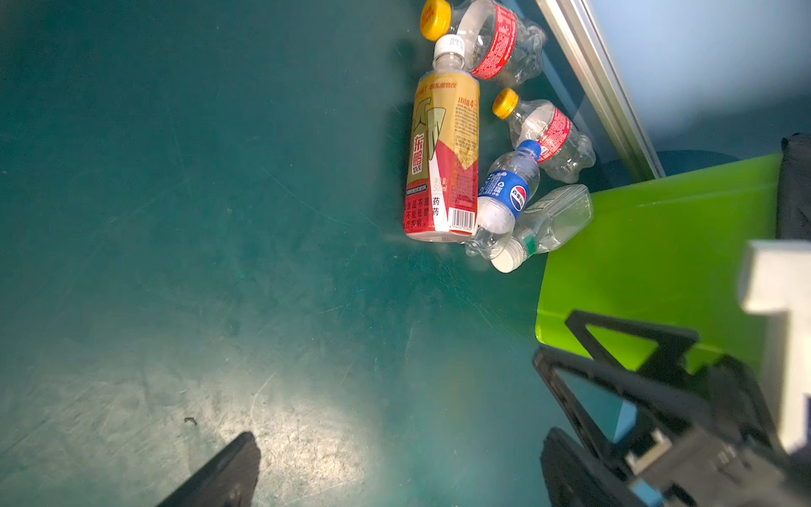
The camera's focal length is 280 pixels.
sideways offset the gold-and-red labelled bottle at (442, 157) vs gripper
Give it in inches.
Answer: right 1.6 in
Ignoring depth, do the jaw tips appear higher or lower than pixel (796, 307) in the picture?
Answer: lower
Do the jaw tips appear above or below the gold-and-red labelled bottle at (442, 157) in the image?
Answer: below
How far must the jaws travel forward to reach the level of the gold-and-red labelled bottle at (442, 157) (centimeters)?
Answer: 20.6 cm
